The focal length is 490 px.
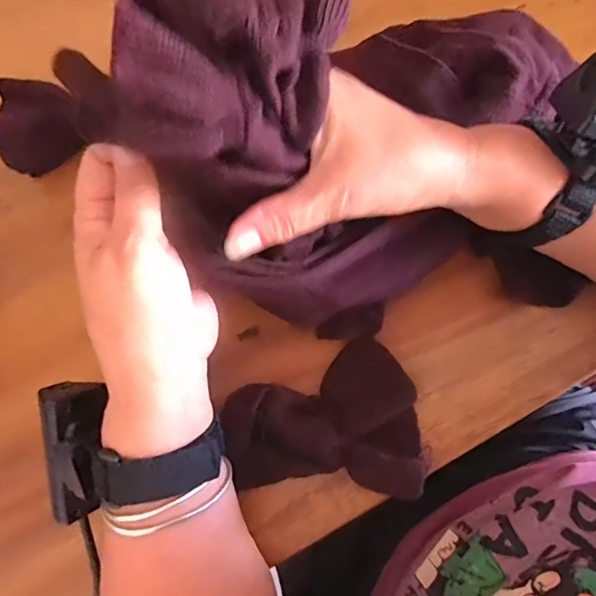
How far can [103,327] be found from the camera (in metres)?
0.22

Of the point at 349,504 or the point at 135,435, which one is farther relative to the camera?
the point at 349,504

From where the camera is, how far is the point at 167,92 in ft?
0.58

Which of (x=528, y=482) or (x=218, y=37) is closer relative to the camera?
(x=218, y=37)

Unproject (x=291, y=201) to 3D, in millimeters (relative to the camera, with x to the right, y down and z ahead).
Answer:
(-2, -43, 219)

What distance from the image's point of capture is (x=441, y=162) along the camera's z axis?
0.22m

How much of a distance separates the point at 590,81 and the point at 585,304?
16.8cm

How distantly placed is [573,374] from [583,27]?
0.27m

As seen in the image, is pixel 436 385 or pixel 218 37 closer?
pixel 218 37

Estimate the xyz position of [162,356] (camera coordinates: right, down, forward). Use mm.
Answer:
(-60, 27, 226)

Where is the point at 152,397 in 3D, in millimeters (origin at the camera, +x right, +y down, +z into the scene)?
(-64, 45, 224)

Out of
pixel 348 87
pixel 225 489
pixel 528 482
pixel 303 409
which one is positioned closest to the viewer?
pixel 348 87

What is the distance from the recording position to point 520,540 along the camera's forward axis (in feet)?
0.90

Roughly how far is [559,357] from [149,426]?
0.856ft

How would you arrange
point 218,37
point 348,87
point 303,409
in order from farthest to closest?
1. point 303,409
2. point 348,87
3. point 218,37

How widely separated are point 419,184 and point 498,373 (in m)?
0.16

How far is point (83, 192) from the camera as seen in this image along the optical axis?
23.6 cm

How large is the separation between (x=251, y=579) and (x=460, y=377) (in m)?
0.18

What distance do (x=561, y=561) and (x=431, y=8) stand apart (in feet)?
1.30

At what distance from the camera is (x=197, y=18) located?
0.18 m

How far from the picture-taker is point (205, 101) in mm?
183

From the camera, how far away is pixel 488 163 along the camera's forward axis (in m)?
0.22

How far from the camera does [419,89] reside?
301mm
